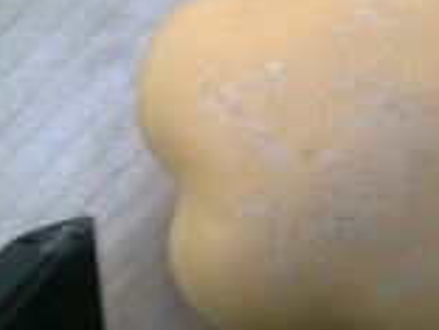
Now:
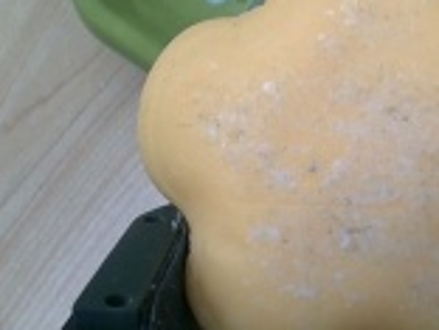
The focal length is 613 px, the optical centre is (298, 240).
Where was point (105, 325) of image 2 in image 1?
on the gripper
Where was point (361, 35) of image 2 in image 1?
moved
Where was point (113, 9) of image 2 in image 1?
out of view
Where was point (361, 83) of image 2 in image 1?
moved
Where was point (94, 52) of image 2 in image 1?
out of view
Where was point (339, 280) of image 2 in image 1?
moved
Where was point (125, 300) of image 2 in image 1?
on the gripper
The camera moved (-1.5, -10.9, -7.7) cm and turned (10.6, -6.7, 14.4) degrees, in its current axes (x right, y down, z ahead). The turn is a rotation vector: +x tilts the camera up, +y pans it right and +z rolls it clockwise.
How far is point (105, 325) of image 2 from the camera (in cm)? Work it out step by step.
In image 1: it moves with the camera, so can't triangulate
Depth by eye ≈ 6.5 cm
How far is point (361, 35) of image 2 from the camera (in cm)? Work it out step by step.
In image 1: it moved, so can't triangulate
Depth by eye ≈ 6.6 cm
